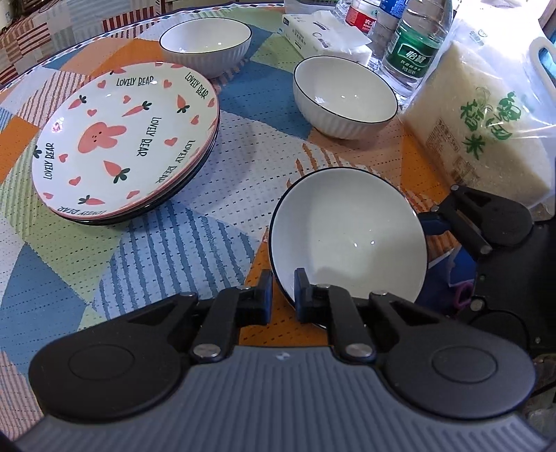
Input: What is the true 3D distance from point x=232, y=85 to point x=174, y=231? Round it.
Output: 21 centimetres
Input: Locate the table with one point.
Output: x=146, y=257
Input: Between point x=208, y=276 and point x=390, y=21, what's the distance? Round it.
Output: 40 centimetres
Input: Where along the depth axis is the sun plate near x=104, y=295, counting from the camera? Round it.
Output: Not in this picture
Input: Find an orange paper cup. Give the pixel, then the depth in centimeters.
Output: Orange paper cup not visible
